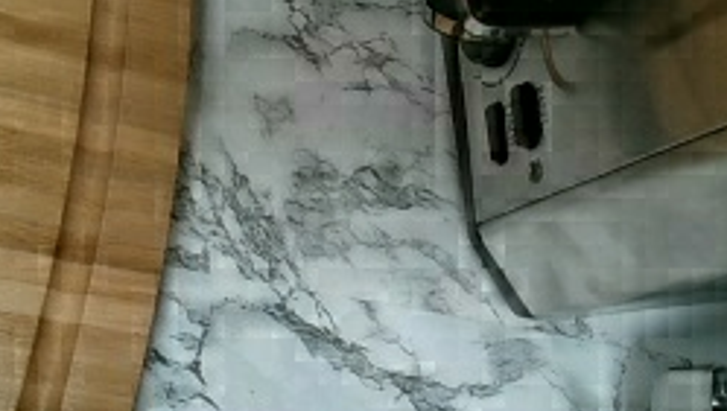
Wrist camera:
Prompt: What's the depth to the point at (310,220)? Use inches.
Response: 10.3

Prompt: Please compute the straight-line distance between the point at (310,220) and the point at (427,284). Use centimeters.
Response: 4.0

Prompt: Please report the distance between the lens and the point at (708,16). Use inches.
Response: 6.3

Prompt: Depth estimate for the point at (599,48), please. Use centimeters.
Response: 19.1

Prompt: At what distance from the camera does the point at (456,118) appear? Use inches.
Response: 10.9

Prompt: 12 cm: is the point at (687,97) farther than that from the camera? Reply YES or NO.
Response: YES

